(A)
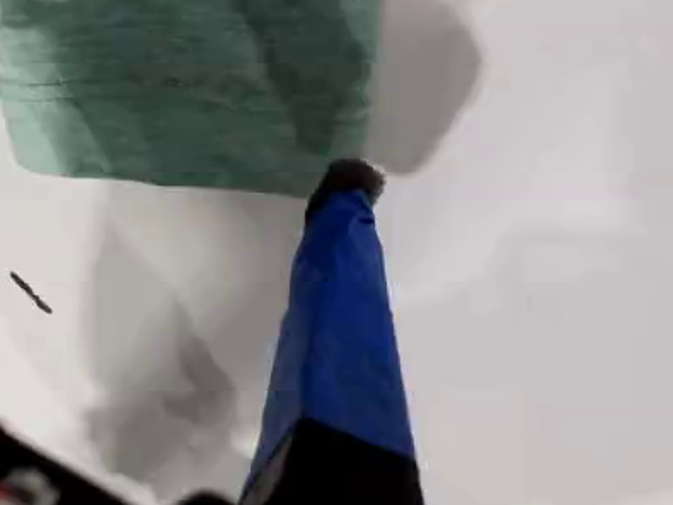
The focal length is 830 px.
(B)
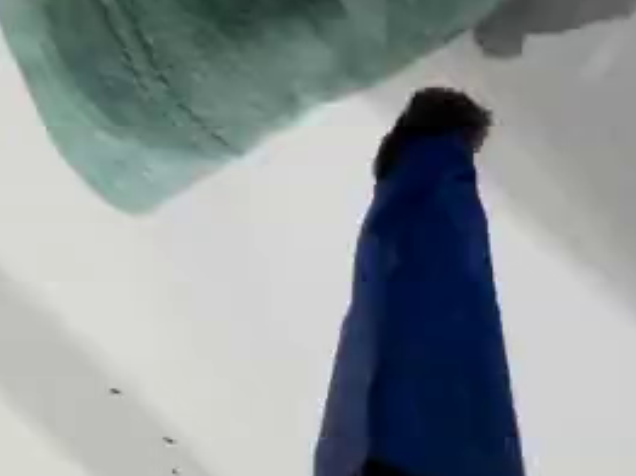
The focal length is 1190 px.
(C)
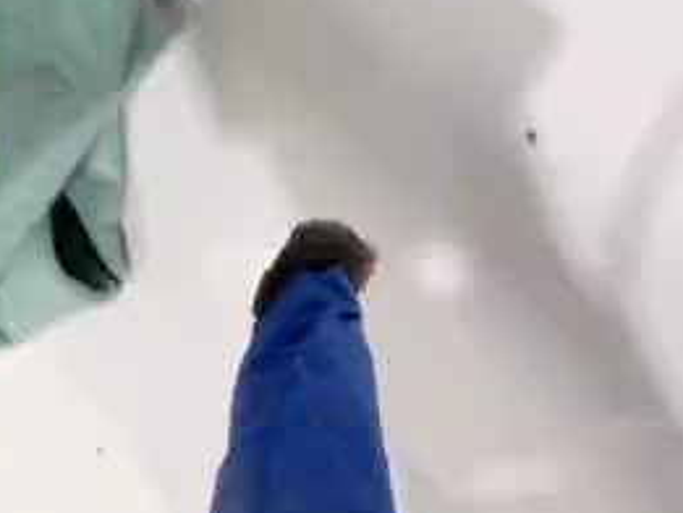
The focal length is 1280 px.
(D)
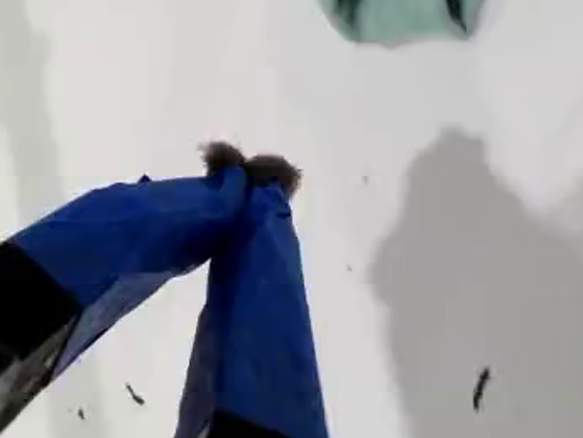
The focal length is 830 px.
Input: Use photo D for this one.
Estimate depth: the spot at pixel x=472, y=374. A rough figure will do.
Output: 9 inches
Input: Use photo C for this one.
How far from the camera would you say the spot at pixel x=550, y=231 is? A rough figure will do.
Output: 11 inches
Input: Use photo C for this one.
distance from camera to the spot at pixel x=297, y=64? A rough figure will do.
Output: 11 inches
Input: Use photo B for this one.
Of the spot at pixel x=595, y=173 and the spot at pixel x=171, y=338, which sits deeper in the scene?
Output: the spot at pixel x=171, y=338
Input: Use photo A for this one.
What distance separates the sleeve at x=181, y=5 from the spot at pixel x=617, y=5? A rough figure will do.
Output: 4 inches
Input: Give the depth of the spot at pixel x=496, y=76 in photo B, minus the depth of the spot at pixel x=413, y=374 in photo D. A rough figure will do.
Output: -4 inches
